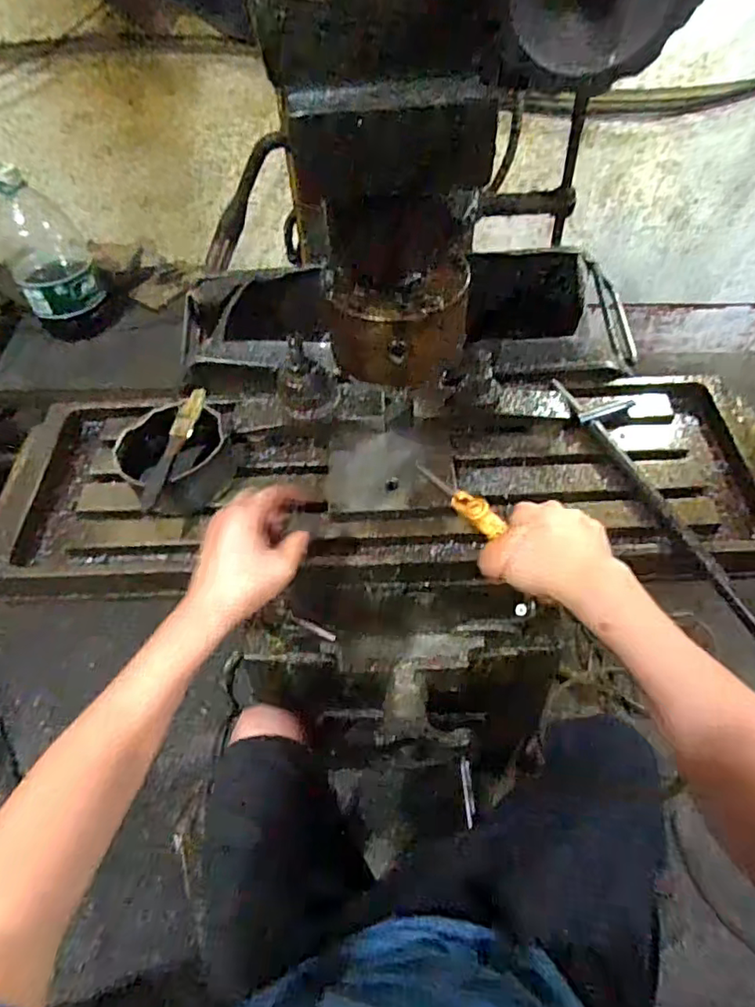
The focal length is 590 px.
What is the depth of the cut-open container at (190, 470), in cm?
61.5
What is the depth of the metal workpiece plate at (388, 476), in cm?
60.6
